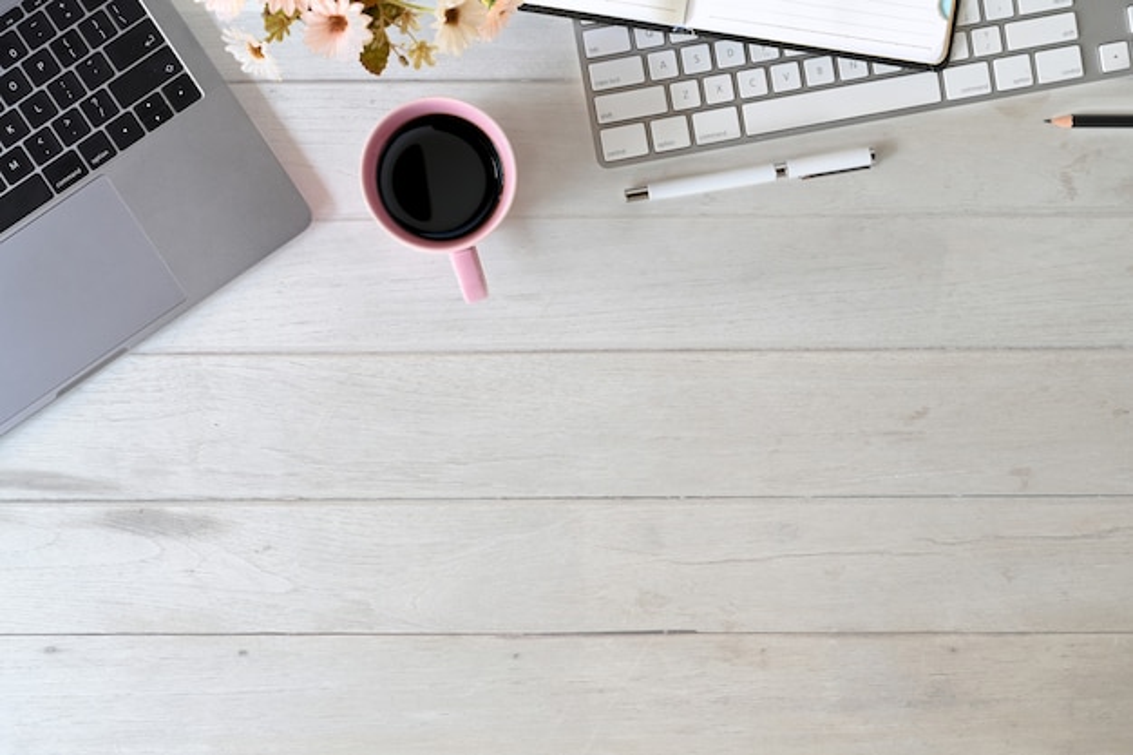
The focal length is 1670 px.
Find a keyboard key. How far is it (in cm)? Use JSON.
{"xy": [840, 104], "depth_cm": 93.0}
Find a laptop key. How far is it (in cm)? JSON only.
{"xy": [145, 76], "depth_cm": 90.4}
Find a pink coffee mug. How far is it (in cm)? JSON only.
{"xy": [440, 181], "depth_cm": 91.6}
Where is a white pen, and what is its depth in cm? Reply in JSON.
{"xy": [757, 174], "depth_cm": 93.3}
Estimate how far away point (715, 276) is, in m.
0.950
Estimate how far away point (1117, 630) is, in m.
0.968
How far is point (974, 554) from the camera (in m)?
0.966
